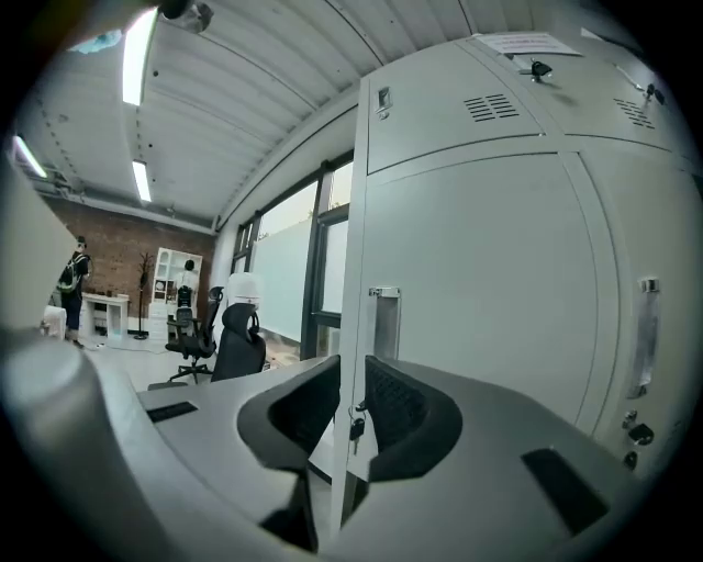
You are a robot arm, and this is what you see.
Give me the range from the camera to the spot at (332, 408). Roughly is fine. approximately 0.1 m
Distance of the spot at (313, 295) from the lens? Roughly is fine. approximately 1.3 m
Estimate the distance that separates the spot at (476, 282) and the spot at (220, 301). Roughly is fine. approximately 2.4 m
Length of the straight line joining the spot at (313, 295) and the spot at (332, 408)? Roughly is fine. approximately 1.3 m
Depth of the spot at (279, 357) from the viewer? Roughly is fine. approximately 1.7 m
Which is the closer of the two, the spot at (378, 124) or the spot at (219, 201)? the spot at (378, 124)
